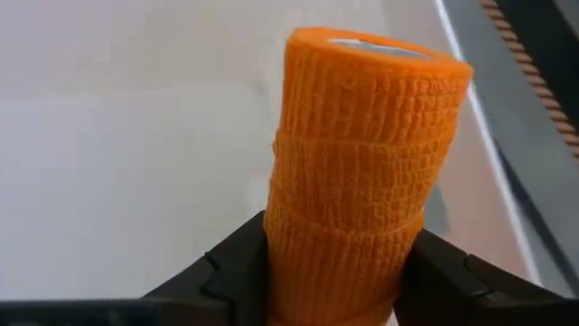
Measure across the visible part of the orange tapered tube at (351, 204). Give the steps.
True span ~ 3.7 cm
Edge pixels: (269, 194), (423, 213)
Span in the image = sqrt((423 - 269)**2 + (213 - 194)**2) = 155 px
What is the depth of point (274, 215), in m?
0.084
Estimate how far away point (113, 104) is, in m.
0.291
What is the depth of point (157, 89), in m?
0.299
